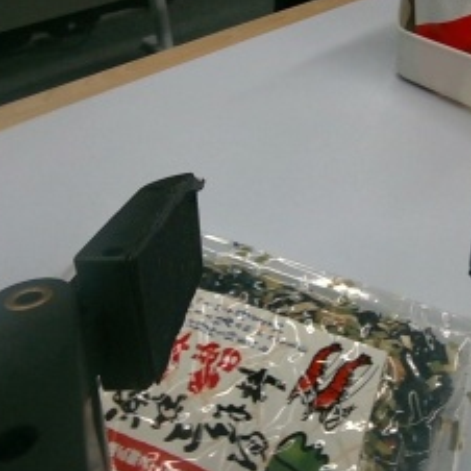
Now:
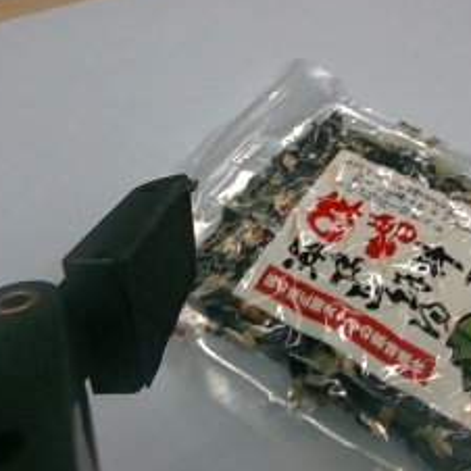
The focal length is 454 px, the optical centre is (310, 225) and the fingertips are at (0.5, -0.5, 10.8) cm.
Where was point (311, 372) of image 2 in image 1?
out of view
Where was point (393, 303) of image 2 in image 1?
[213, 440]
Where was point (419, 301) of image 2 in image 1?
[238, 432]
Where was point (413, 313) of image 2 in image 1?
[231, 448]
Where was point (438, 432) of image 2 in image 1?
out of view
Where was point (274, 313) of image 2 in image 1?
out of view
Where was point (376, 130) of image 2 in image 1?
[209, 253]
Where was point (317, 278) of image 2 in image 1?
[139, 425]
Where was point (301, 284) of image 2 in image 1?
[120, 436]
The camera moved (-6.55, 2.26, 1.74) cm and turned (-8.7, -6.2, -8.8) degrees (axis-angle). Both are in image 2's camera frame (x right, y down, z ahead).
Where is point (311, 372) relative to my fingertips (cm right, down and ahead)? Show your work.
Same point in image 1: out of view, so can't triangulate
Depth by eye ≈ 17.0 cm
Right of the camera = (x - centre x) · depth / focal length = (311 - 310) · 17.0 / 454 = 0.0 cm
Down from the camera = (y - centre y) · depth / focal length = (372 - 225) · 17.0 / 454 = 5.5 cm
From the fingertips = (right, down, depth) - fingertips = (0.0, 5.5, 17.0) - (0.5, -0.5, 10.8) = (-0.5, 6.0, 6.2) cm
Between the fingers? no
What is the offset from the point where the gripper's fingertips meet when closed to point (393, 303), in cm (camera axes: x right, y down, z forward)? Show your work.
Same point in image 1: (213, 440)
Lens distortion: small
With the camera's turn undone = (213, 440) rotated by (8.7, 6.2, 8.8) degrees = (243, 346)
Shift in x = 243 - 393 = -150 px
Pixels from centre = 243 - 310 = -67 px
Depth = (focal length · move right - pixels from centre · move ahead) / shift = (454 · (-6.55) - (-67) · 1.74) / (-150) = (-2973.7 - (-116.58)) / (-150) = -2857.12 / (-150) = 19.0 cm
Right of the camera = (x - centre x) · depth / focal length = (393 - 310) · 19.0 / 454 = 3.5 cm
Down from the camera = (y - centre y) · depth / focal length = (303 - 225) · 19.0 / 454 = 3.3 cm
From the fingertips = (right, down, depth) - fingertips = (3.5, 3.3, 19.0) - (0.5, -0.5, 10.8) = (3.0, 3.8, 8.2) cm
Between the fingers? no
